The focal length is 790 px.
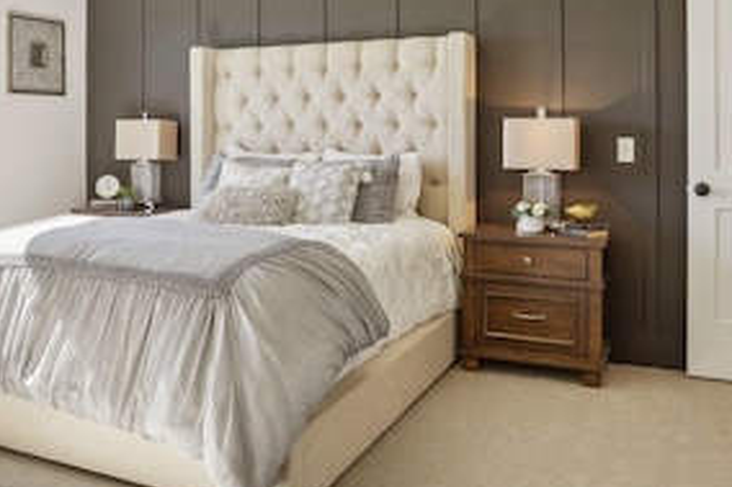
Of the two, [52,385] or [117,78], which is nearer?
[52,385]

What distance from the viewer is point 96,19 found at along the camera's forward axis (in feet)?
17.8

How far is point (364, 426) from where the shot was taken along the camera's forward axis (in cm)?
304

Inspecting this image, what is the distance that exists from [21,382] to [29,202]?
270 centimetres

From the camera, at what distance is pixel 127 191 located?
5284 millimetres

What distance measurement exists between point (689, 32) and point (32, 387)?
3330 mm

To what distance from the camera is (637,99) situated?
13.5 ft

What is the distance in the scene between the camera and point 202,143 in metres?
4.92

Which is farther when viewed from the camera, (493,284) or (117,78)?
(117,78)

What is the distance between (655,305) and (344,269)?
80.1 inches

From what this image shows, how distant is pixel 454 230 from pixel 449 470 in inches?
60.7

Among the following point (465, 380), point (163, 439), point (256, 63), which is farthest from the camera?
point (256, 63)

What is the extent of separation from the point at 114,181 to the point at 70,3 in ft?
4.53

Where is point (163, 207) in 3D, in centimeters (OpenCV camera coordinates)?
(-135, -25, 520)

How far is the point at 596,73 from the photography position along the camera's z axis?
419cm

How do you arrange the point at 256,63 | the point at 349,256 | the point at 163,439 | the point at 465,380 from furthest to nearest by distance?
1. the point at 256,63
2. the point at 465,380
3. the point at 349,256
4. the point at 163,439

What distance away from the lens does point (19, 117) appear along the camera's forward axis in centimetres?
498

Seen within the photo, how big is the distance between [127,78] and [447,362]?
9.81ft

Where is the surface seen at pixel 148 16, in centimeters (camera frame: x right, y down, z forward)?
(-151, -157, 522)

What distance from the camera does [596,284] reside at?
12.5 feet

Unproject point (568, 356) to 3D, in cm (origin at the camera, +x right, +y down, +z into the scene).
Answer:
(93, 51, 393)

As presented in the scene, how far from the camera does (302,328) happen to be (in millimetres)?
2590

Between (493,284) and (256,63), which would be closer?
(493,284)
